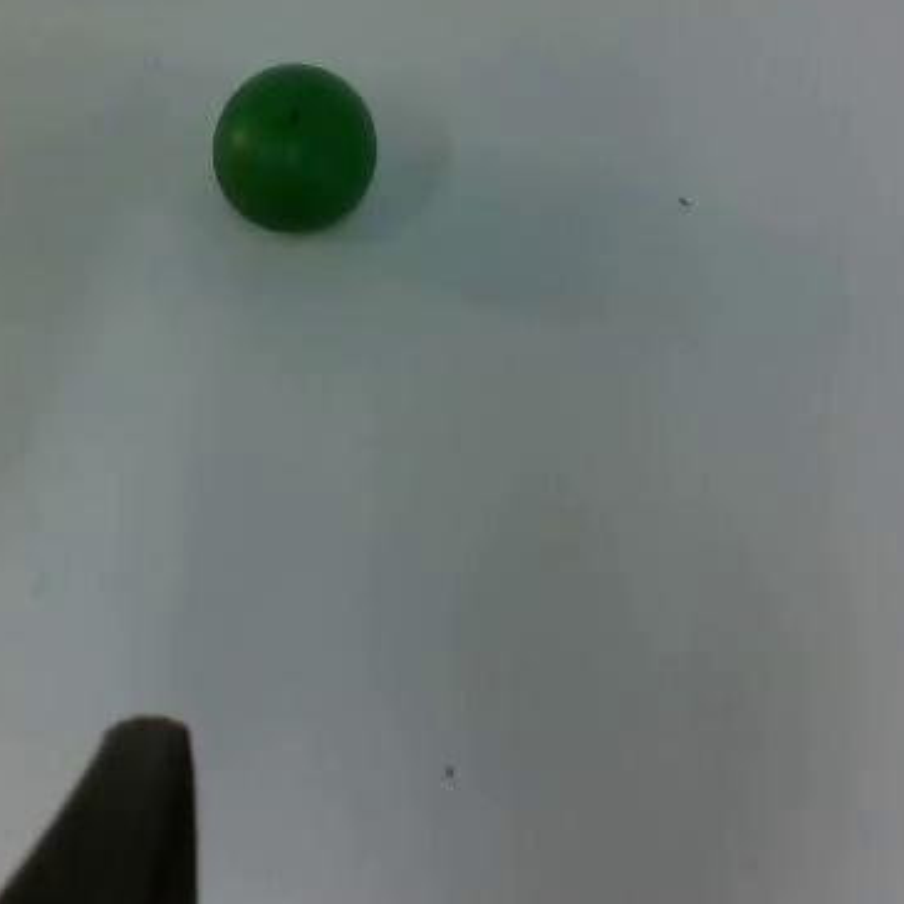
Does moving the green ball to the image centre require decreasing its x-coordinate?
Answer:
No.
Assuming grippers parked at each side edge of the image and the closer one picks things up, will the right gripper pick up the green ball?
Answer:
No.
